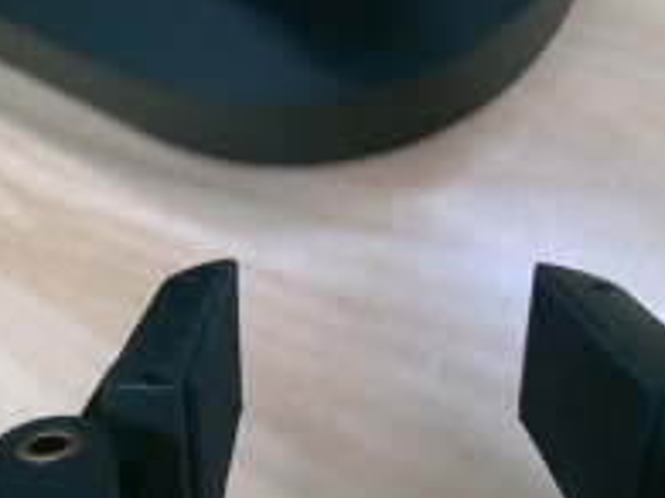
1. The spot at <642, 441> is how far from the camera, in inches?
2.9 in
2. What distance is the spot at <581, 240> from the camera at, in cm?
16.7 cm
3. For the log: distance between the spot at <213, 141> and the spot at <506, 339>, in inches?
3.1 in
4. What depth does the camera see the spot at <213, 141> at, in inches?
6.8 in
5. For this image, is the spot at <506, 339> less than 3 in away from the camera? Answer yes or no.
No
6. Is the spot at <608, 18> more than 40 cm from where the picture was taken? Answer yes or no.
No
